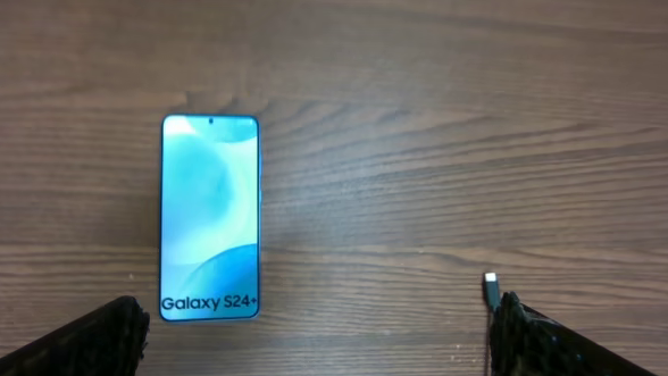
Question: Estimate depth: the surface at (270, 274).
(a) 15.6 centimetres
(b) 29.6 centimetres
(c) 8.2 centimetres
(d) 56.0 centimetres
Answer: b

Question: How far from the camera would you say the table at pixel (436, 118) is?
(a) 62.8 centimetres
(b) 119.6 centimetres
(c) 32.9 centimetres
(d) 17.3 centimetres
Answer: c

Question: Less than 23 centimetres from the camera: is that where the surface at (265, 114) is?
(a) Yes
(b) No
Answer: b

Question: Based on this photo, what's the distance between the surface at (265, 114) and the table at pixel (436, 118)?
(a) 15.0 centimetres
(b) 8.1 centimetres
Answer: a

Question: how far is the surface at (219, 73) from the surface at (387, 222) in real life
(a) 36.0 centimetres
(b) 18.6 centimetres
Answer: b

